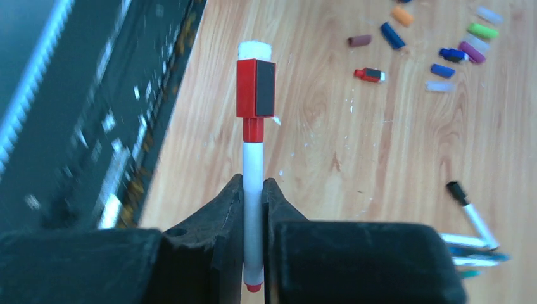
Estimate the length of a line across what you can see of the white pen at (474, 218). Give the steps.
Physical size ≈ 10.5 cm
Opposite edges: (450, 182), (495, 249)
Size in the image = √((495 − 450)² + (249 − 182)²) = 81 px
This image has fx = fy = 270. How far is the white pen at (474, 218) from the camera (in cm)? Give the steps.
Depth = focal length × physical size ÷ size in the image = 270 × 10.5 ÷ 81 = 35.0 cm
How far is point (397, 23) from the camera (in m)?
0.382
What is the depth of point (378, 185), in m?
0.342
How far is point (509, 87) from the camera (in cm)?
40.2
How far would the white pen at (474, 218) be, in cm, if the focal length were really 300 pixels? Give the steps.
Depth = focal length × physical size ÷ size in the image = 300 × 10.5 ÷ 81 = 38.9 cm
